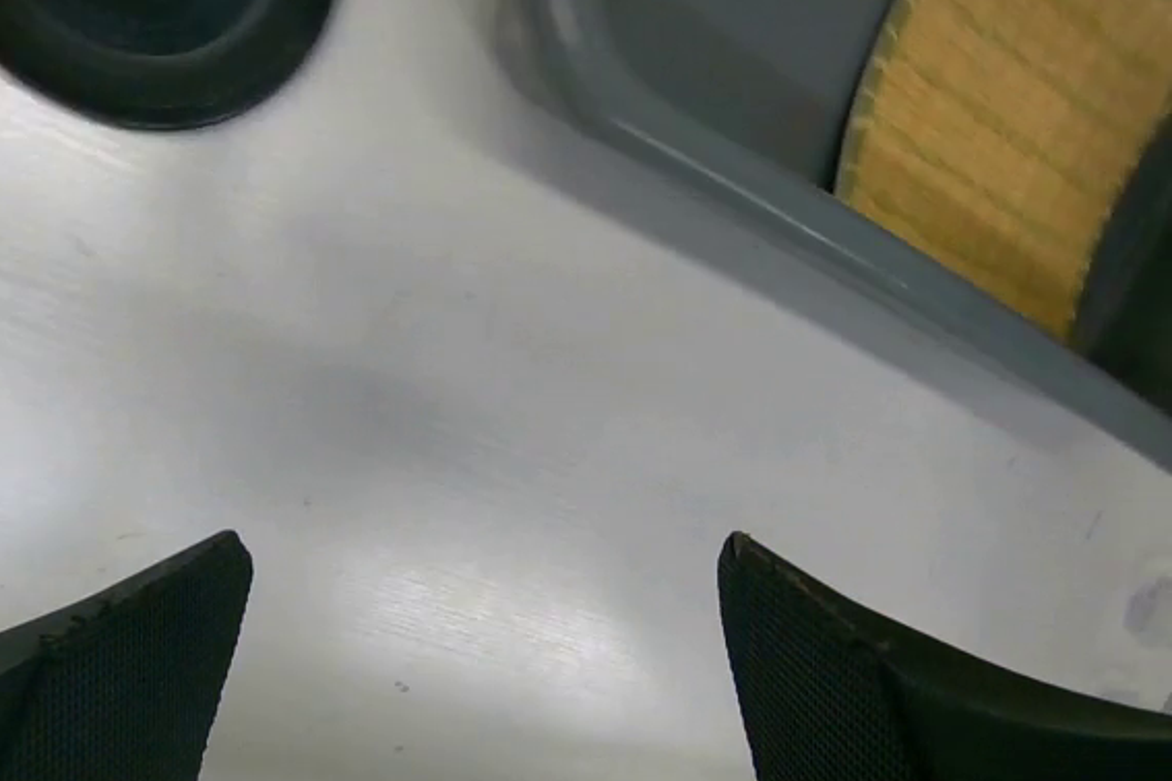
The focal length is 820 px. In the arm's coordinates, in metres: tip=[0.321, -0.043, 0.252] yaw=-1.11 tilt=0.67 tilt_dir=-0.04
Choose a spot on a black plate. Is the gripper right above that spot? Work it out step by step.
Black plate: at (139, 21)
Spot straight below the gripper: (311, 336)
Error right in the image ≈ -0.056 m
Error up in the image ≈ 0.124 m
Image right, in the arm's axes = (cos(yaw), sin(yaw)) = (cos(-1.11), sin(-1.11)) = (0.445, -0.896)
Image up, in the arm's axes = (-sin(yaw), cos(yaw)) = (0.896, 0.445)
Move = error right × image right + error up × image up = -0.056 × (0.445, -0.896) + 0.124 × (0.896, 0.445) = (0.086, 0.105) m
Target = tip + move = (0.321, -0.043) + (0.086, 0.105) = (0.407, 0.062) m
Distance to move = √(0.086² + 0.105²) = 0.136 m
Lined up (within 0.02 m)? 0.136 ≥ 0.02, so no
